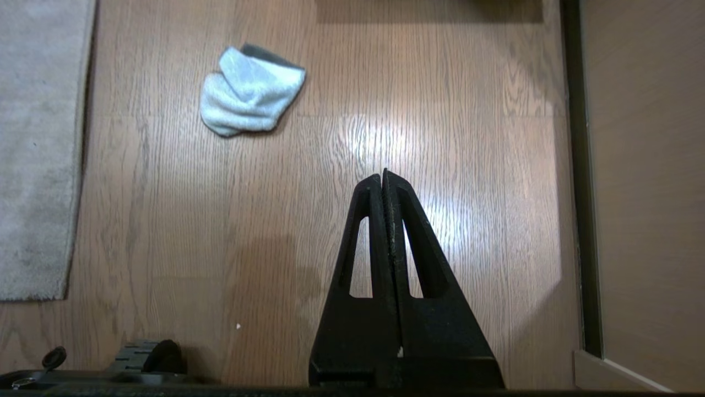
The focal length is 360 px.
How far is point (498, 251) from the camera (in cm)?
62.9
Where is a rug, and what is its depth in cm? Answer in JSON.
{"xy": [45, 26], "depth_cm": 67.5}
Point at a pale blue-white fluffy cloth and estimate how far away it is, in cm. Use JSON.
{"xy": [248, 94], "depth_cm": 61.6}
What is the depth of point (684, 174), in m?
0.43
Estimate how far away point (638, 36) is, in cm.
49.9
